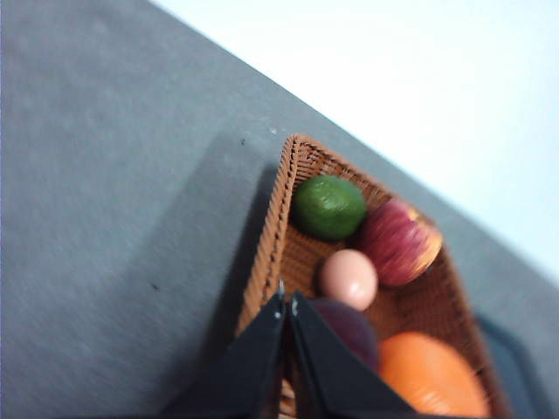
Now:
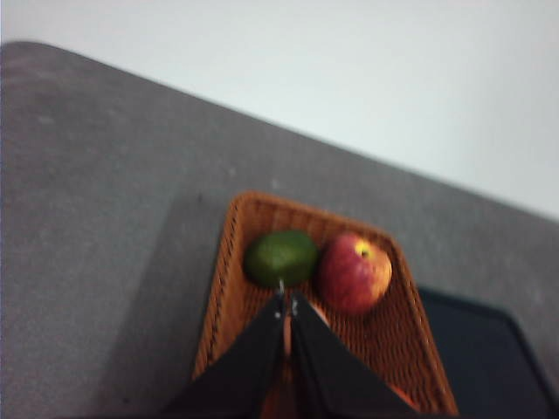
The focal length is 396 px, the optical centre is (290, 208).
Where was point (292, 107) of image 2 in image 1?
[334, 96]
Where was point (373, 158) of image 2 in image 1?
[399, 167]
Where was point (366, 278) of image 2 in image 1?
[417, 243]
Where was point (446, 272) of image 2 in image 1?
[466, 282]
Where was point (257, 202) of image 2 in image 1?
[311, 147]
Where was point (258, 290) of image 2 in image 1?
[297, 233]
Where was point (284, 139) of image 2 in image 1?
[321, 124]
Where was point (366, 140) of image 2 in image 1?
[397, 147]
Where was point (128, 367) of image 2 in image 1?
[164, 260]
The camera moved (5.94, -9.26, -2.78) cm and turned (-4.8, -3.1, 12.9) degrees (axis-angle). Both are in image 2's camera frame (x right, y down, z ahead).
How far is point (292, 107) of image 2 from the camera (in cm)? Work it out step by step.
In image 1: (334, 96)
Lens distortion: small
Without the rotation = (334, 96) rotated by (4.8, 3.1, -12.9) degrees = (326, 49)
Disparity in y = 49 − 107 = -58 px
Pixels from centre = 49 − 208 = -159 px
Depth = (focal length × move down − pixels from centre × move ahead) / disparity = (396 × (-9.26) − (-159) × (-2.78)) / (-58) = (-3666.96 − 442.02) / (-58) = -4108.98 / (-58) = 70.8 cm
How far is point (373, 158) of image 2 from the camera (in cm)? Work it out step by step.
In image 1: (399, 167)
Lens distortion: small
Without the rotation = (399, 167) rotated by (4.8, 3.1, -12.9) degrees = (408, 106)
Disparity in y = 106 − 158 = -52 px
Pixels from centre = 106 − 208 = -102 px
Depth = (focal length × move down − pixels from centre × move ahead) / disparity = (396 × (-9.26) − (-102) × (-2.78)) / (-52) = (-3666.96 − 283.56) / (-52) = -3950.52 / (-52) = 76.0 cm
